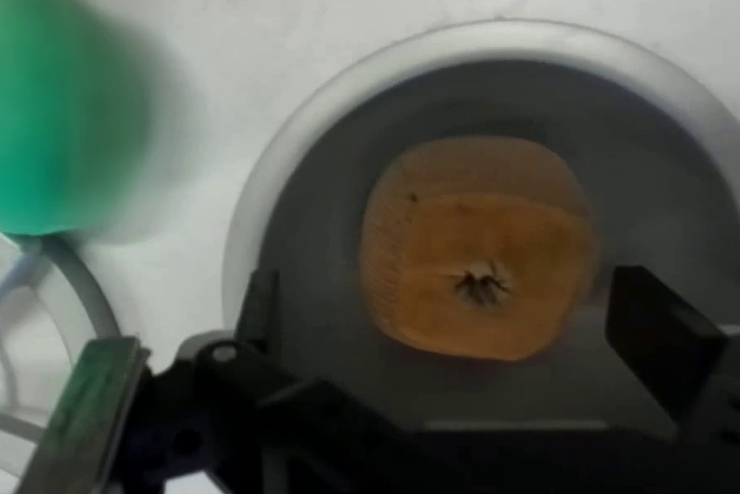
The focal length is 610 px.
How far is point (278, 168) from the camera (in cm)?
18.3
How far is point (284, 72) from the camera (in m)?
0.182
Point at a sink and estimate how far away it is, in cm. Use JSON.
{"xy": [672, 178], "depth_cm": 16.9}
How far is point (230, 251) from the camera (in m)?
0.190
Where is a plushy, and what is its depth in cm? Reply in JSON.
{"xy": [479, 253], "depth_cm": 17.0}
